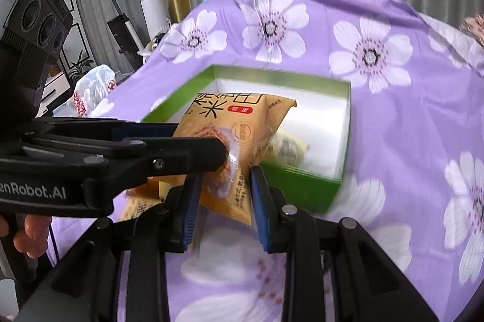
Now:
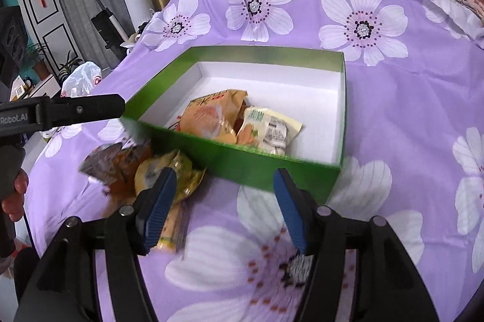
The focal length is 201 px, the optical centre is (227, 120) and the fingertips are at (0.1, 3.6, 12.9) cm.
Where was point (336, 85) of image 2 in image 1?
[342, 111]
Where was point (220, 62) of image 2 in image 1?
[236, 80]
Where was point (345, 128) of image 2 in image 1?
[347, 149]
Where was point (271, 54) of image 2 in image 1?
[284, 77]
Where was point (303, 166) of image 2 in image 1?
[307, 179]
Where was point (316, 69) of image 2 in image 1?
[324, 94]
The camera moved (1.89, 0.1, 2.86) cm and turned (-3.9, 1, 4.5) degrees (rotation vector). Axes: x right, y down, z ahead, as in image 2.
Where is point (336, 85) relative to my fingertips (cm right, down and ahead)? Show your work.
Same point in image 1: (342, 111)
Lens distortion: too large to triangulate
Depth ≈ 27.7 cm
Right of the camera ≈ 17.0 cm
Down from the camera ≈ -5.4 cm
Offset = (right, down, depth) - fingertips = (17.0, -5.4, 27.7) - (0.1, 3.6, 12.9) = (16.9, -9.0, 14.8) cm
Between the fingers? no
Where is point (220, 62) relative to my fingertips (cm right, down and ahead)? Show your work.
Same point in image 1: (236, 80)
Lens distortion: small
Corrected for the turn = (236, 80) rotated by (3.9, -1, -4.5) degrees = (229, 65)
Parallax in x = 229 - 220 = 9 px, too small to triangulate
Depth ≈ 35.5 cm
Right of the camera ≈ -1.3 cm
Down from the camera ≈ -10.7 cm
Offset = (right, down, depth) - fingertips = (-1.3, -10.7, 35.5) - (0.1, 3.6, 12.9) = (-1.4, -14.3, 22.6) cm
Between the fingers? no
